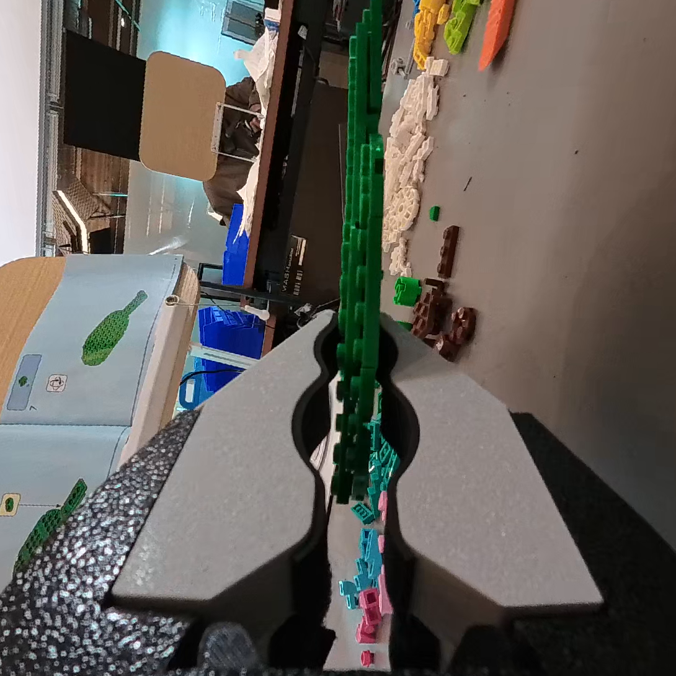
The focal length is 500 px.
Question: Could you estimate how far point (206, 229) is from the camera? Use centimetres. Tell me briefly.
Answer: Maybe 388.6cm.

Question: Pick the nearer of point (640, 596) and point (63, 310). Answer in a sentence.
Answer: That's point (640, 596).

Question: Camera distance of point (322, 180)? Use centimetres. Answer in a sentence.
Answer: Its depth is about 185.7cm.

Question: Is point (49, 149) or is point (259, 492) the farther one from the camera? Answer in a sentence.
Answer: Point (49, 149) is the farther one.

